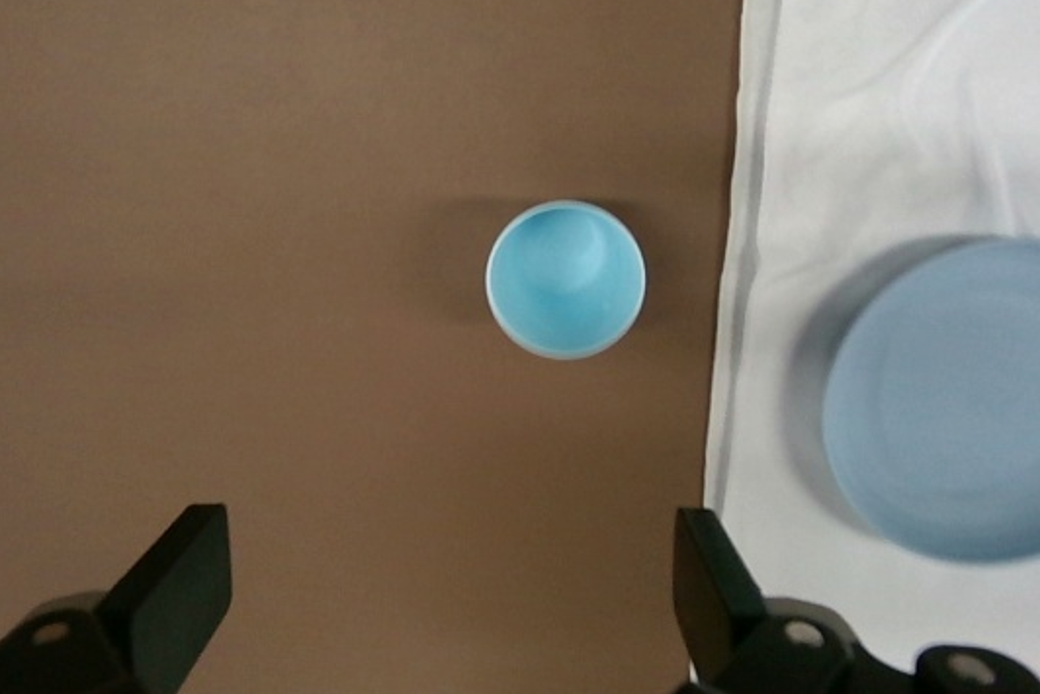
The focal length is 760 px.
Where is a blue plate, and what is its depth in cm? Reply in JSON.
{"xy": [972, 384], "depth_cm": 44.1}
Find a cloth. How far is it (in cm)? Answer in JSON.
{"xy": [929, 32], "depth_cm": 40.9}
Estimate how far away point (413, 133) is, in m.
0.435
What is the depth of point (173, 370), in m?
0.469
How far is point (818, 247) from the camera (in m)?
0.435
